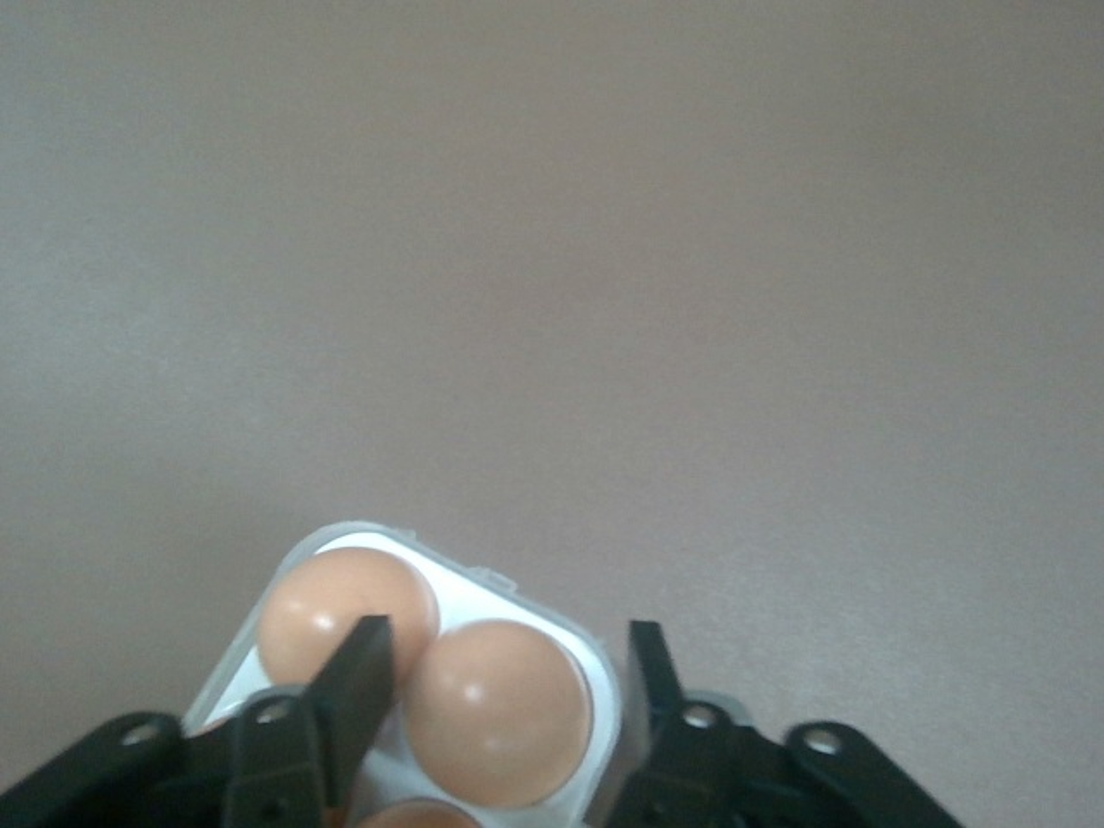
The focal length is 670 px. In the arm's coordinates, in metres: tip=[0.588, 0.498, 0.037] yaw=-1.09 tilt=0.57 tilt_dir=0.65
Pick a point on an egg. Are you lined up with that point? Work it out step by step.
Egg: at (501, 709)
Going straight down, the gripper lands at: (512, 659)
Error right in the image ≈ 0.000 m
Error up in the image ≈ -0.013 m
Image right, in the arm's axes = (cos(yaw), sin(yaw)) = (cos(-1.09), sin(-1.09)) = (0.462, -0.887)
Image up, in the arm's axes = (-sin(yaw), cos(yaw)) = (0.887, 0.462)
Move = error right · image right + error up · image up = 0.000 · (0.462, -0.887) + (-0.013) · (0.887, 0.462) = (-0.012, -0.006) m
Target = tip + move = (0.588, 0.498) + (-0.012, -0.006) = (0.576, 0.492) m
Distance to move = √((-0.012)² + (-0.006)²) = 0.013 m
Lined up (within 0.02 m)? 0.013 < 0.02, so yes
